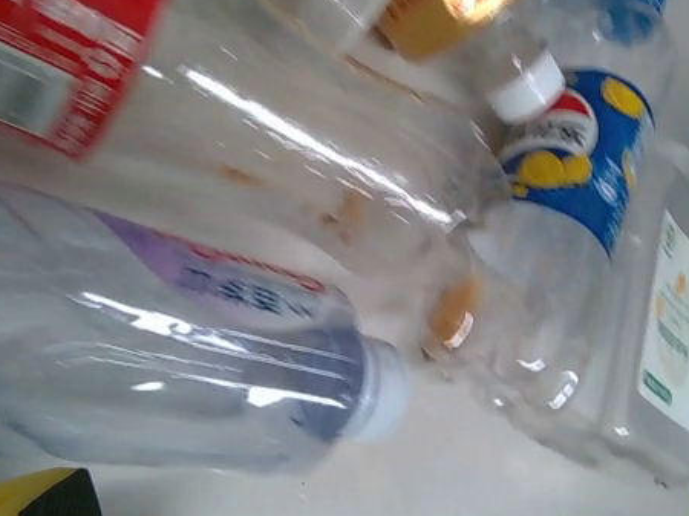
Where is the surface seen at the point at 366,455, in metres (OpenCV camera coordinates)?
(0.008, 0.072, 0.217)

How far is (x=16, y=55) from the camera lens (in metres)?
0.115

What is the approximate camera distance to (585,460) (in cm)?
27.4

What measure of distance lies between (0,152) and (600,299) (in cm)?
19.7

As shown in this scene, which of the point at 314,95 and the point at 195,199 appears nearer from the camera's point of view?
the point at 314,95

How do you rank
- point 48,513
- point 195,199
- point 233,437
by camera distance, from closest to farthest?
point 48,513, point 233,437, point 195,199

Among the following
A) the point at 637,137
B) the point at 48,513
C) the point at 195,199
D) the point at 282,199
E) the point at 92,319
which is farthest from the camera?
the point at 637,137

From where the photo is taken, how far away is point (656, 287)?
25.0 cm

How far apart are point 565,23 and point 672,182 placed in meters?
0.089

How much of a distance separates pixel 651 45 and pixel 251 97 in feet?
0.756

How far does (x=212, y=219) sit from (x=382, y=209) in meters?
0.053

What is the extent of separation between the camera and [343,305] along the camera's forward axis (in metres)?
0.163

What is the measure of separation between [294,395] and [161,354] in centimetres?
3.8

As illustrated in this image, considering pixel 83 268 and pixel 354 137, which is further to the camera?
pixel 354 137

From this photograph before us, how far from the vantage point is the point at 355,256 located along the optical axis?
19.5 centimetres

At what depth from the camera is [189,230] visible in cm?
18.7

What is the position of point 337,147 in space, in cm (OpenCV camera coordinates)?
(-0.2, -3.1, 16.9)

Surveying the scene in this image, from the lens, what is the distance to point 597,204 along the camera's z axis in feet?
0.712

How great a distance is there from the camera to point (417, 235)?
198 mm

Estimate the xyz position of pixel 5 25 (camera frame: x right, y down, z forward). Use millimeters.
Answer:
(-60, -41, 112)

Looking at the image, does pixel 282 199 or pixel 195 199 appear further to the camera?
pixel 195 199

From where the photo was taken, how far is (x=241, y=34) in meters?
0.142

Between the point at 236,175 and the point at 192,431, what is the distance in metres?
0.063
